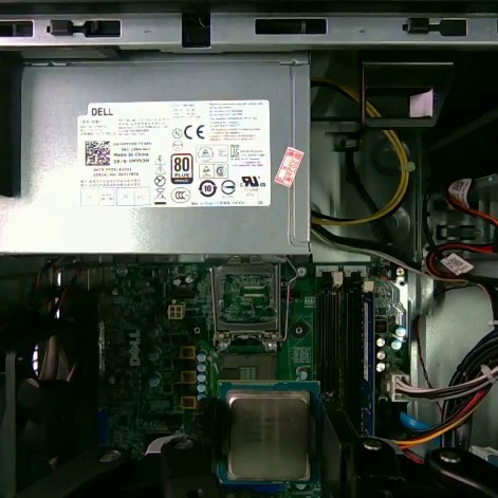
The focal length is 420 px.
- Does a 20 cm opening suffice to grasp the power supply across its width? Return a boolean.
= true
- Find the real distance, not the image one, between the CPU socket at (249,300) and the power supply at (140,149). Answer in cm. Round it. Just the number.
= 17
